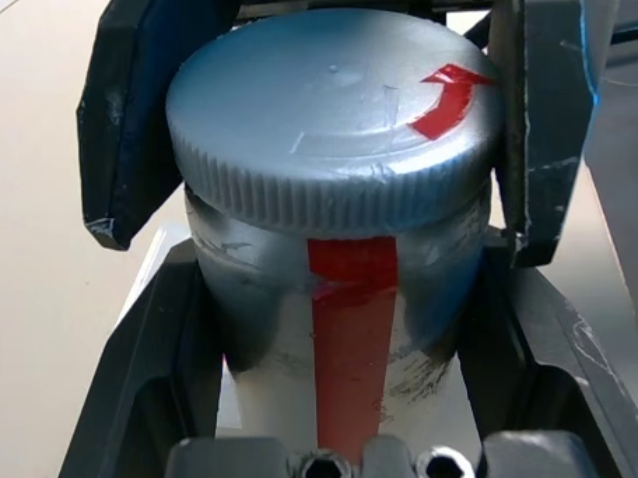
Question: Verify: pixel (368, 413) has smaller depth from the camera than pixel (21, 341). (yes/no)
Answer: yes

Question: Say how far pixel (368, 413) is from the silvery-grey bottle near (336, 358). Give it in cm. No need to be exact.
Answer: 2 cm

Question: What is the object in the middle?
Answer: It is a silver bottle or jar with a ridged screw cap.

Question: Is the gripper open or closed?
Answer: The gripper is closed around the silver container.

Question: Give me the range from the camera to the silvery-grey bottle near (336, 358). Give it in cm. No need to be exact.
Answer: 9 cm

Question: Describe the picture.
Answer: A silver container with a ridged lid, a red stripe down its side and a red curved arrow on top sits between the black fingers of a gripper.

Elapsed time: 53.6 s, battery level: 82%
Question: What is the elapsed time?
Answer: The elapsed time is 53.6 s.

